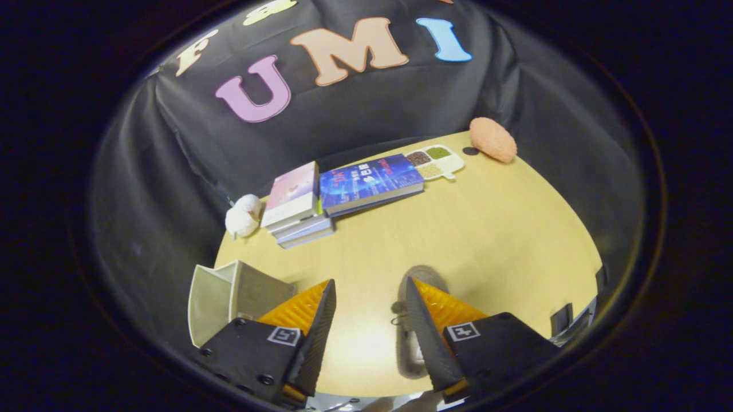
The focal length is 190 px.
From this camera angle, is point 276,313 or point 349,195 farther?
point 349,195

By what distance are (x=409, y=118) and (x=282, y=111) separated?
0.497 m

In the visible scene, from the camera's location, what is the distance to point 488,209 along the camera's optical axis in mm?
381

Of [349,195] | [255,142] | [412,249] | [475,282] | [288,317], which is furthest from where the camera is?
[255,142]

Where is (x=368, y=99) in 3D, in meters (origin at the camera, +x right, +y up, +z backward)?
(-0.009, 0.480, -0.567)

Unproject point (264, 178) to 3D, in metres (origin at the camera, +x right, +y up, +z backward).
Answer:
(-0.515, 0.194, -0.795)

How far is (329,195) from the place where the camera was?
0.466 meters

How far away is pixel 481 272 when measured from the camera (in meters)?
0.291

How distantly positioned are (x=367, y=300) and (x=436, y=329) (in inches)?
11.21

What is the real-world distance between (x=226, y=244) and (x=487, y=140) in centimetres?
102.5

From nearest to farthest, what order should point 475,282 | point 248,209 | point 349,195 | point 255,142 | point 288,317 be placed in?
point 288,317
point 475,282
point 349,195
point 248,209
point 255,142

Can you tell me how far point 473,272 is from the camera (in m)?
0.297

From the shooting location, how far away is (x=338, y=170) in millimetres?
559

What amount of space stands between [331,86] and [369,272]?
679 mm

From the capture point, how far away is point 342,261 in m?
0.403

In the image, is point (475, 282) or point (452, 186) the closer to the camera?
point (475, 282)

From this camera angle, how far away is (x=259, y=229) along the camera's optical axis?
0.568m

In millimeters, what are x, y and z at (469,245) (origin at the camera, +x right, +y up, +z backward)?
(199, -74, -337)

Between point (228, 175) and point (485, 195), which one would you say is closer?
point (485, 195)

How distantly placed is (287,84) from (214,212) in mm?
756

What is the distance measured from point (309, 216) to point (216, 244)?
667mm

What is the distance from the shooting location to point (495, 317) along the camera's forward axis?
6.4 cm

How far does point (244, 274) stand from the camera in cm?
24.8
